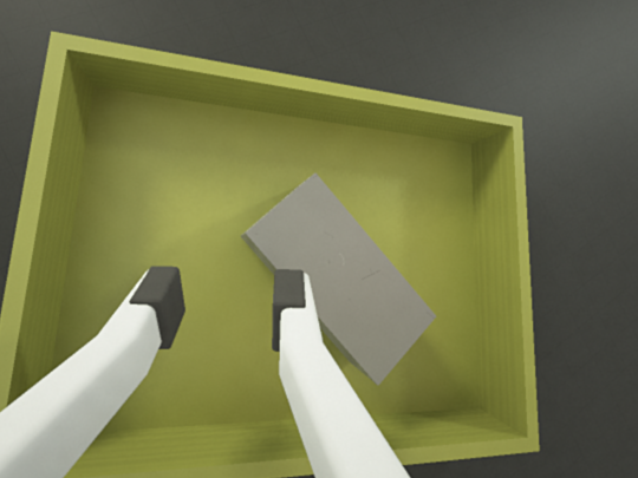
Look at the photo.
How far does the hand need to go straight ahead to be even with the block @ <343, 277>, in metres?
roughly 0.023 metres
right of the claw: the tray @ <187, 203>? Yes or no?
no
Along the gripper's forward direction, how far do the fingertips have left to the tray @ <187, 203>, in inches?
roughly 1.9 inches
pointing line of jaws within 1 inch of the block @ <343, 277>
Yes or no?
no
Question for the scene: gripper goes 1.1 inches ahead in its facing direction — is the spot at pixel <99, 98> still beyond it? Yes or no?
yes
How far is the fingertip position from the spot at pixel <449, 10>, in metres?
roughly 0.203 metres
